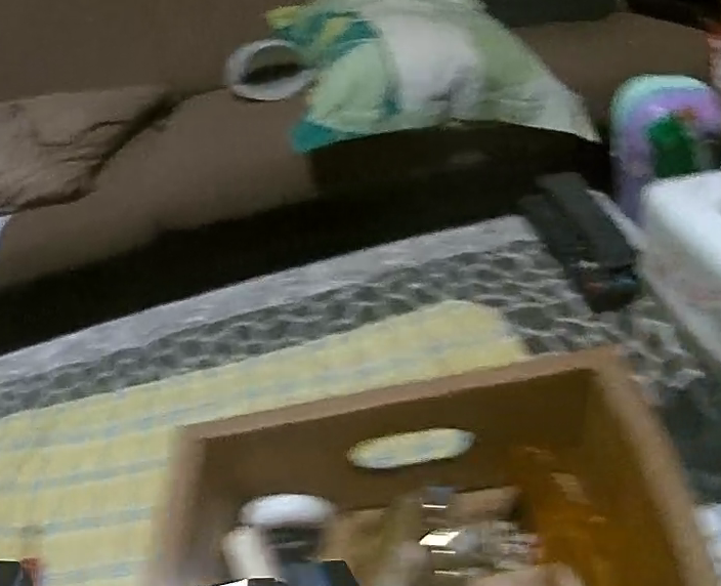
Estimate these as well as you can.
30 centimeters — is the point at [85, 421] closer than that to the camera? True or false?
False.

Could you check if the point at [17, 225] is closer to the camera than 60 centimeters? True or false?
False.

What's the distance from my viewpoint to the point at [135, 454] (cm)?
43.4 centimeters.

